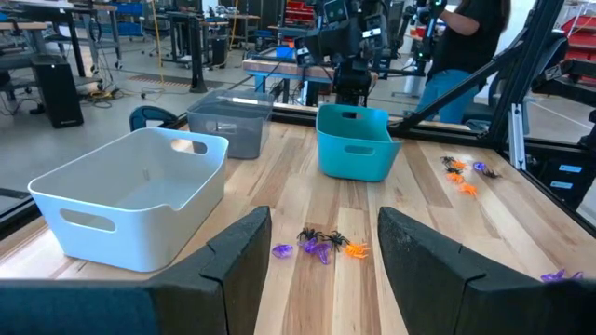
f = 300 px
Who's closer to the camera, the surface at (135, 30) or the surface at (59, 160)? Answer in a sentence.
The closer one is the surface at (59, 160).
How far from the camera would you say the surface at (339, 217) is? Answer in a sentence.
It's roughly 41.8 cm from the lens.
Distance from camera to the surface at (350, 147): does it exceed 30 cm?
Yep
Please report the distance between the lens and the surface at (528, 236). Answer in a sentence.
That's 41.1 cm.
